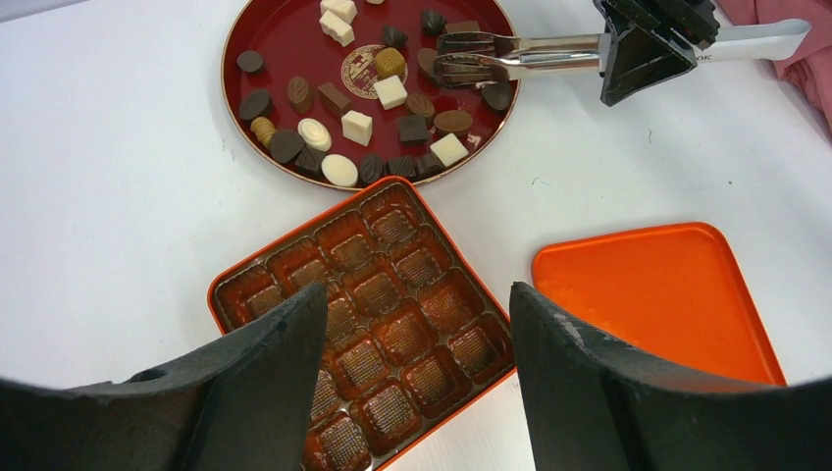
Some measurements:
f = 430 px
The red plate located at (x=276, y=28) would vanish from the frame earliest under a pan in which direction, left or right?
Right.
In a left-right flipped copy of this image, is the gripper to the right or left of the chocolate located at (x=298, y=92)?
Left.
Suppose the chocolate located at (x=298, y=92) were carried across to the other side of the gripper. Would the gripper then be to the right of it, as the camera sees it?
No.
